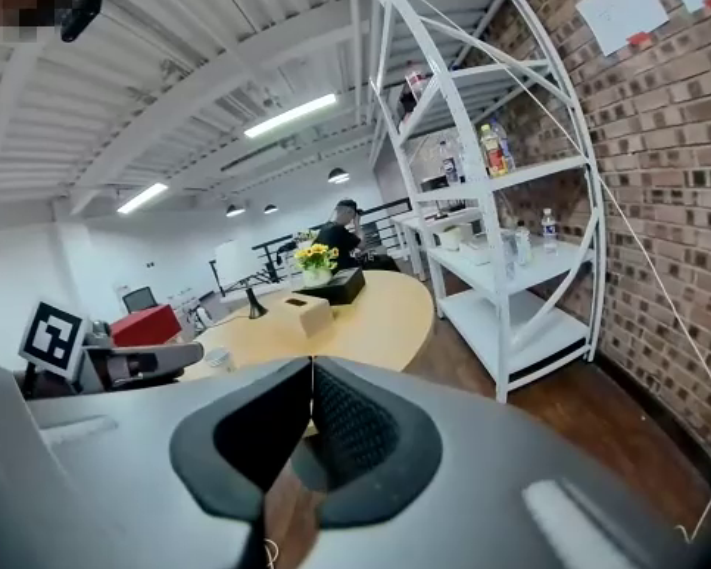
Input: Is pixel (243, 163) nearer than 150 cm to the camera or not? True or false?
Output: false
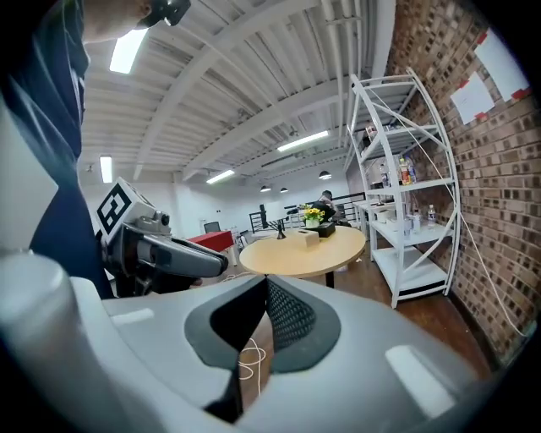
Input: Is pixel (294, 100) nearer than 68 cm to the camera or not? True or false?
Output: false
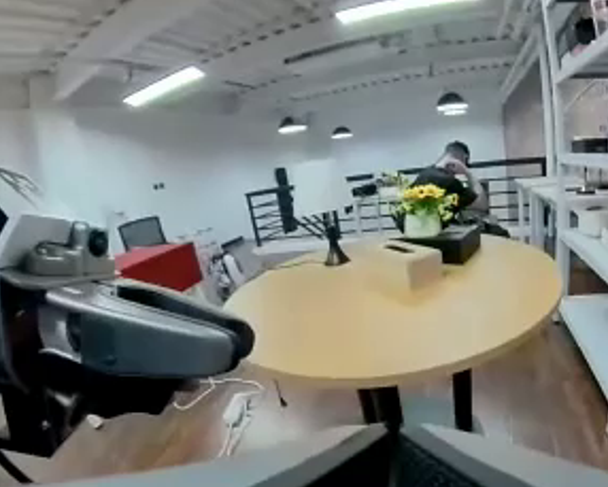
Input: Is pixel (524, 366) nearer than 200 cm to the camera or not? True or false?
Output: true
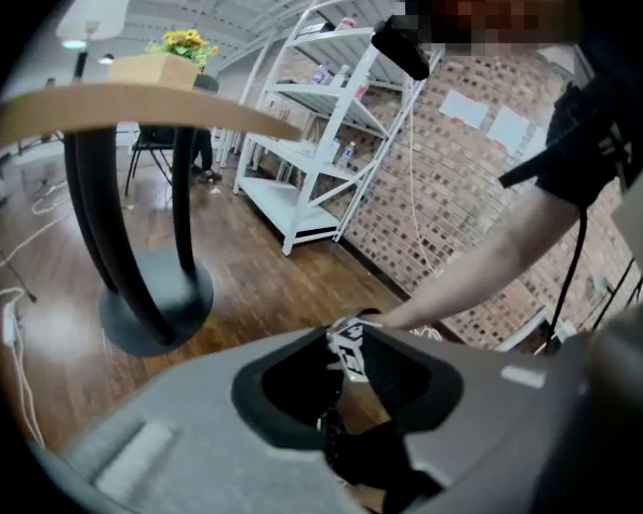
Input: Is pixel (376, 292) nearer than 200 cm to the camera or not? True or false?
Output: true
